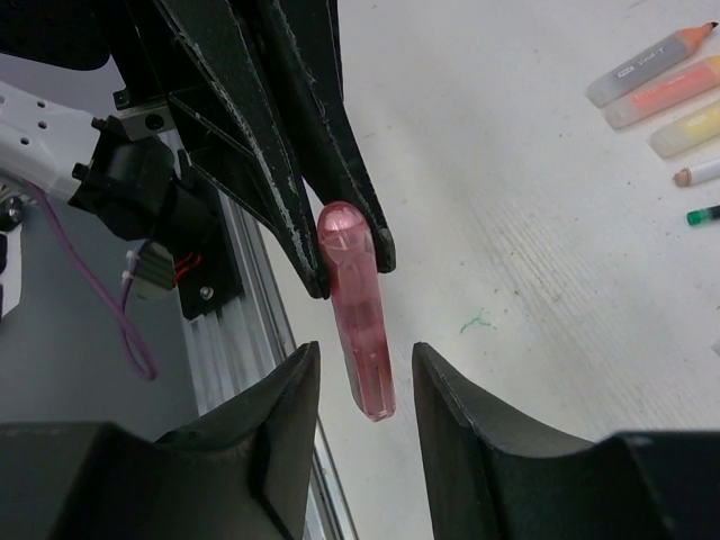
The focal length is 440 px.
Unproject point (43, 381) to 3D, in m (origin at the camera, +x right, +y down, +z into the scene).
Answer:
(-0.381, 0.123, 0.511)

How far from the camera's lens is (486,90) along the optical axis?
16.50 inches

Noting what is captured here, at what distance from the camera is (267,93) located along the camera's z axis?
4.04 inches

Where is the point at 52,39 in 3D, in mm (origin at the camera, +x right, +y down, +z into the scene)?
(-146, -109, 202)

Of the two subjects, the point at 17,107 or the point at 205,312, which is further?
the point at 205,312

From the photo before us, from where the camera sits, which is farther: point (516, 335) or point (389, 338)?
point (389, 338)

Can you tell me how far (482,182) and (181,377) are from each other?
0.34 m

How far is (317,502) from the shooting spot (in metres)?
0.34

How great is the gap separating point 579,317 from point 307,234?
10.56 inches

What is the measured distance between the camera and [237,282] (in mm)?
437

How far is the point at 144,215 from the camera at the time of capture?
386 mm

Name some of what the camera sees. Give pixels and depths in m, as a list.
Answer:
- grey pen (656, 63): 0.350 m
- highlighter (362, 332): 0.116 m

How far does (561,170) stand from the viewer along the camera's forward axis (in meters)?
0.36

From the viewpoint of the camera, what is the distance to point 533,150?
0.38 metres

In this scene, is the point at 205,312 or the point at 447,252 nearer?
the point at 447,252

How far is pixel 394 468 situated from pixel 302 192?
0.28 metres

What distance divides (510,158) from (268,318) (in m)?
0.26

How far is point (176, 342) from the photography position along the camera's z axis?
453mm
